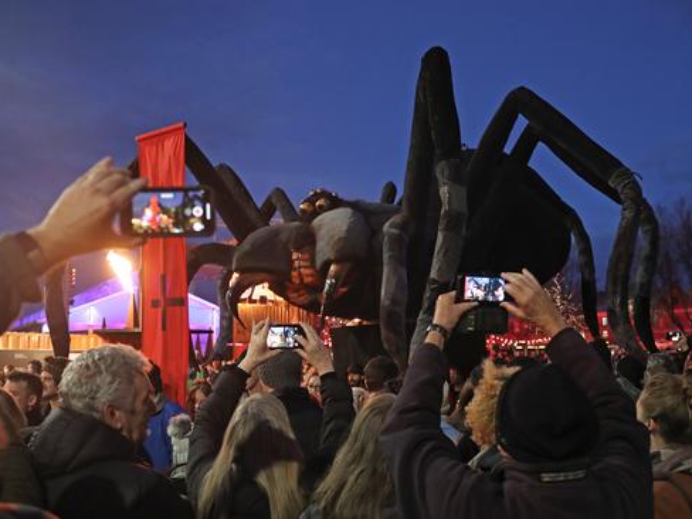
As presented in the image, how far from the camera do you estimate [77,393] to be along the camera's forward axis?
2511 millimetres

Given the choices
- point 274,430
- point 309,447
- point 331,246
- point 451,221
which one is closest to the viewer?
point 274,430

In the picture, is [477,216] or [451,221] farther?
[477,216]

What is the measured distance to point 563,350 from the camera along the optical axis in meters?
2.30

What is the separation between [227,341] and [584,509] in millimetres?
10495

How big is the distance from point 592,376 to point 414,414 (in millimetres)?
589

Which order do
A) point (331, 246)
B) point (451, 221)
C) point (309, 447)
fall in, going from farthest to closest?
point (331, 246) → point (451, 221) → point (309, 447)

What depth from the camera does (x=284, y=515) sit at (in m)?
2.86

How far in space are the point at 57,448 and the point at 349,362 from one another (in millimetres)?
11108

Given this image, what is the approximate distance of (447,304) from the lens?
2538 mm

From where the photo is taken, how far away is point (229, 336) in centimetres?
1216

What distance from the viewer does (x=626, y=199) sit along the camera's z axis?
9470 millimetres

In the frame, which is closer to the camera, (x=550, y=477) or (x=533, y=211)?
(x=550, y=477)

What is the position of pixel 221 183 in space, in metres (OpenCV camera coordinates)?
(-2.13, -1.30, 12.77)

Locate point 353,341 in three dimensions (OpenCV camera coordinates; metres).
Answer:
(0.14, 1.47, 13.26)

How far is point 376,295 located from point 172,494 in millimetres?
9477

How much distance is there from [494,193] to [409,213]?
7.61ft

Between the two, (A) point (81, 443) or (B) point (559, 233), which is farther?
(B) point (559, 233)

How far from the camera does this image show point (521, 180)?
12362 mm

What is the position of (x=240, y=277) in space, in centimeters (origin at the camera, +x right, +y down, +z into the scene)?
(-164, 28, 1155)

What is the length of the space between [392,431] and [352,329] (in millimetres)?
11187

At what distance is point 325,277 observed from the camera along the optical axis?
1158cm

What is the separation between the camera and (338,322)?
760 inches
